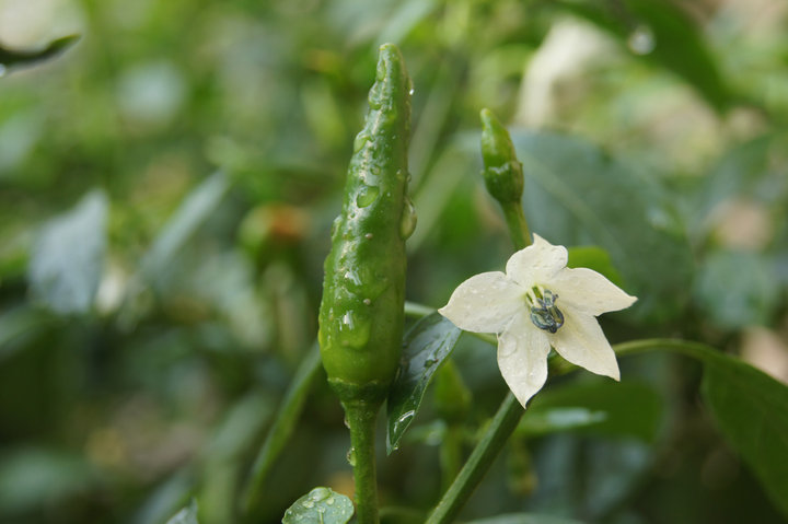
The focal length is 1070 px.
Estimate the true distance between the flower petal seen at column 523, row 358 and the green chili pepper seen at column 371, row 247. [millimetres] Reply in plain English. About 20 mm, straight-line.
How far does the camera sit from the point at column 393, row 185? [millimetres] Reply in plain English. Looks like 116 mm.
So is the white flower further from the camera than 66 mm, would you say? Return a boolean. True
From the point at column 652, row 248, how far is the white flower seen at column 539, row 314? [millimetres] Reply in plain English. Just about 53 mm.
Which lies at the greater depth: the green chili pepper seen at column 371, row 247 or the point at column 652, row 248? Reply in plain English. The more distant is the point at column 652, row 248.
